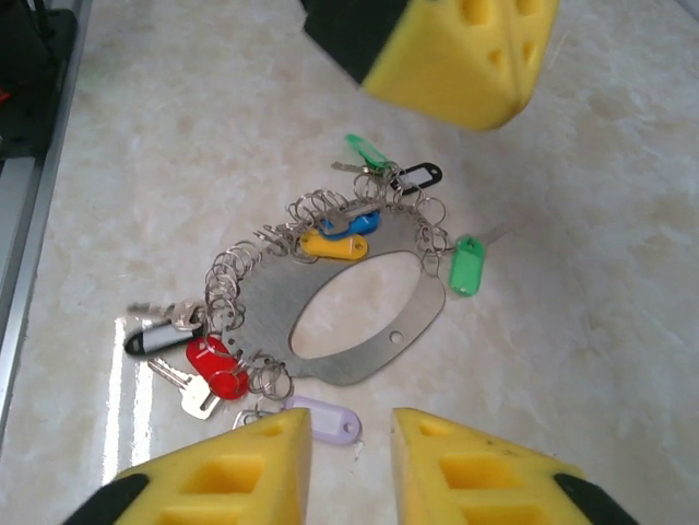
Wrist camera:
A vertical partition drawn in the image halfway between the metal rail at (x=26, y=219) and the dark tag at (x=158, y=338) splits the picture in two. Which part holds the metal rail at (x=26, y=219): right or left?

left

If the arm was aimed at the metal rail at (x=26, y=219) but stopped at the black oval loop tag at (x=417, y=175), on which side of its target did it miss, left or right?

right

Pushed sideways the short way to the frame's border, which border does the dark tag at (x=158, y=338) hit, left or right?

left

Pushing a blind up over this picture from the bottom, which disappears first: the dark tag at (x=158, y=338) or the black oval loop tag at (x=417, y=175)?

the dark tag

